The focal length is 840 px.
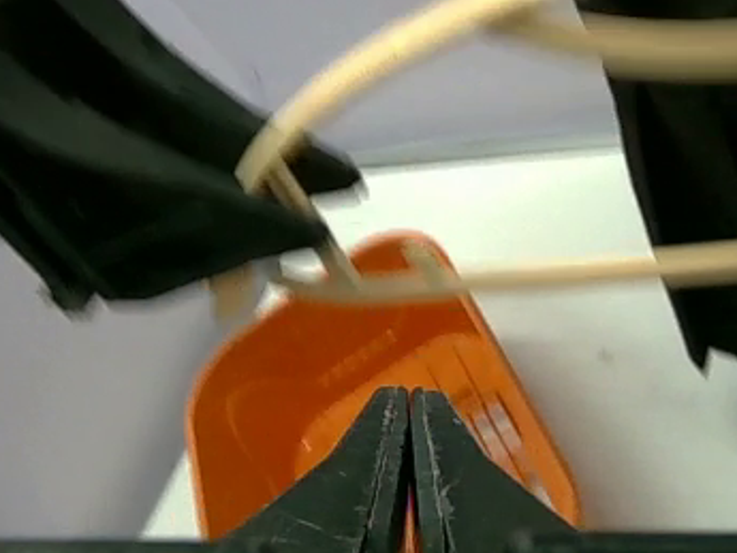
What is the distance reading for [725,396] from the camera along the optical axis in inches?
26.30

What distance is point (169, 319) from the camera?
3.428 ft

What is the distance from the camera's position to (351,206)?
3.619ft

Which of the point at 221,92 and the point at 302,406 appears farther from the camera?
the point at 302,406

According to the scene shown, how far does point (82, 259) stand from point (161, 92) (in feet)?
0.193

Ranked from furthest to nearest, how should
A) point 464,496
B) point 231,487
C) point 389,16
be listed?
point 389,16 > point 231,487 > point 464,496

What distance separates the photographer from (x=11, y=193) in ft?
0.861

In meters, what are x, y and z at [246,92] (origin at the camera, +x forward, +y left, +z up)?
(1.146, 0.163, 0.247)

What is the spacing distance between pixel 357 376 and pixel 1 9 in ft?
2.044

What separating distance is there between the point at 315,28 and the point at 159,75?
29.98 inches

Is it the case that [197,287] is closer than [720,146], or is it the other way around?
[197,287]

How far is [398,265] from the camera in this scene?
77.6 cm

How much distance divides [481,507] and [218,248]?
187 millimetres

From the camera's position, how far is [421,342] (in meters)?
0.843

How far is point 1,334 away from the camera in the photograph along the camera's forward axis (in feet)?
2.883

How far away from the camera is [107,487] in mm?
974

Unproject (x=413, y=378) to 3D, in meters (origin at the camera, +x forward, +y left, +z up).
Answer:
(0.832, -0.045, -0.102)

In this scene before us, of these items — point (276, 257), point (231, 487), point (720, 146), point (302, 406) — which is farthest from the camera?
point (302, 406)

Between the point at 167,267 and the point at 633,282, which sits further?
the point at 633,282

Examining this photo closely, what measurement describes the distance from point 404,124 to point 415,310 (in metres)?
0.355

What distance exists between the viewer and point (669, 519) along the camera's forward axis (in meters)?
0.634

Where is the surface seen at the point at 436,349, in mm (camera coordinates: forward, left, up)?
(838, -69, -73)

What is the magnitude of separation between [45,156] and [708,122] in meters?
0.287
